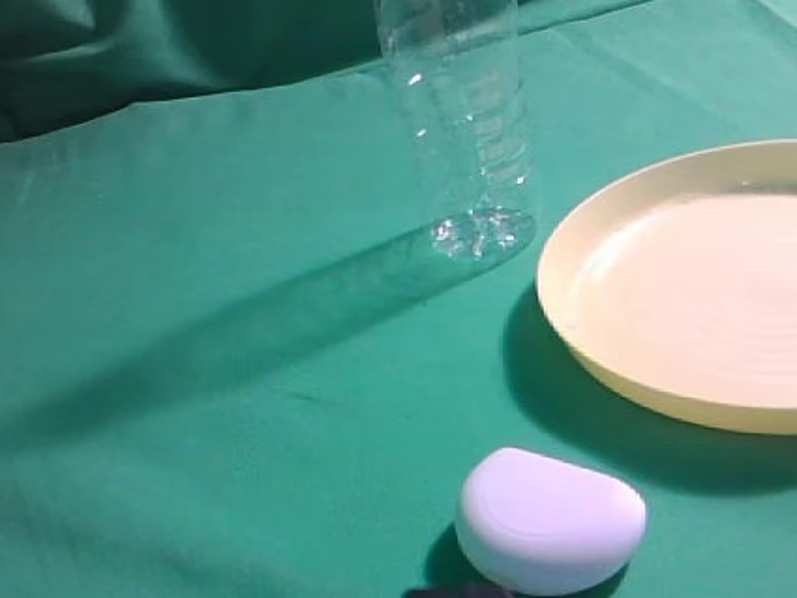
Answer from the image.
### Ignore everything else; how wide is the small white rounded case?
0.056 m

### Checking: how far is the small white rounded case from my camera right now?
0.274 m

